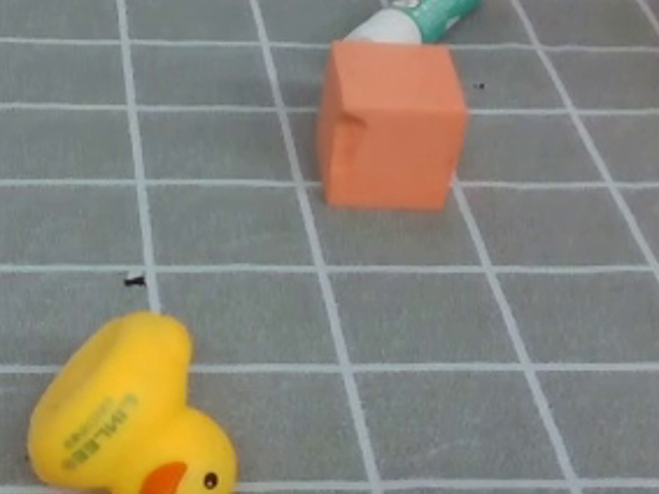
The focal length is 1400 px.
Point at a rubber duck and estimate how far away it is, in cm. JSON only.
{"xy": [129, 425], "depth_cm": 29.8}
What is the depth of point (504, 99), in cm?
45.2
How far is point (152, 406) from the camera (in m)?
0.300
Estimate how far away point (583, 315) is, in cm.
37.5
